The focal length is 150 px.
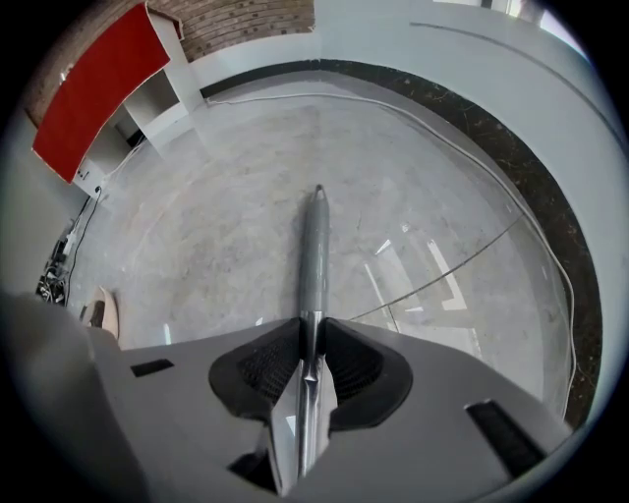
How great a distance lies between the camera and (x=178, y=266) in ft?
0.44

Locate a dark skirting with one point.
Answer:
(511, 148)

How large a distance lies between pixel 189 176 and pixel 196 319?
24.4 centimetres

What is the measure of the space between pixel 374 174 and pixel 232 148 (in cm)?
24.8

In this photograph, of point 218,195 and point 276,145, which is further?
point 276,145

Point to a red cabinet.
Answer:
(93, 89)

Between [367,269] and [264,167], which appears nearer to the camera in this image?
[367,269]

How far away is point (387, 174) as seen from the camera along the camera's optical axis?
0.17 metres

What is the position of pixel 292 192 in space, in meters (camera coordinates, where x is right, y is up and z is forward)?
(-0.026, 0.065, 0.163)

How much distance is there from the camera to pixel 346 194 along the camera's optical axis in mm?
157

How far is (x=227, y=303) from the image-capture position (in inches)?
4.66

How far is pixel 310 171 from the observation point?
17.5 centimetres

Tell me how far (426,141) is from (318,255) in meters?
0.30

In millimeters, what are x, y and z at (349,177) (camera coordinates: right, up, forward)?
(42, 87, 168)

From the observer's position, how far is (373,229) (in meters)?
0.14

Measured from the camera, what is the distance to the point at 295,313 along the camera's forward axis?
11.3cm

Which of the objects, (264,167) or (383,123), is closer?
(264,167)

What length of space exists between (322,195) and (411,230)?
9.6cm

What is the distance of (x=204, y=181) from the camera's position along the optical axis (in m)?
0.19
